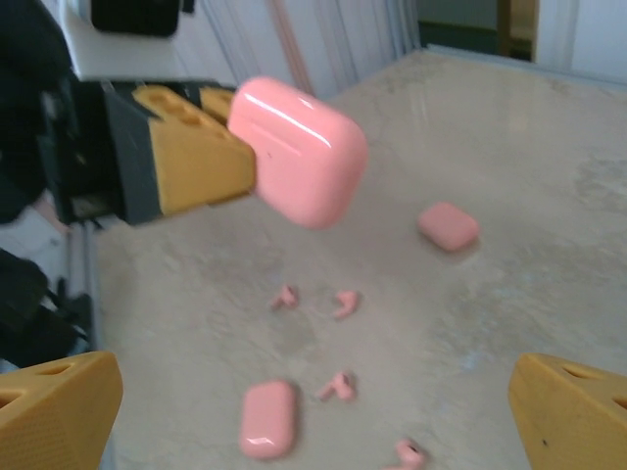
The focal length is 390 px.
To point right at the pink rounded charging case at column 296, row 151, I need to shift 0.01 m to the left and 0.04 m up.
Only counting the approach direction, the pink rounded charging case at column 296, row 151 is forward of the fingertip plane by 0.06 m.
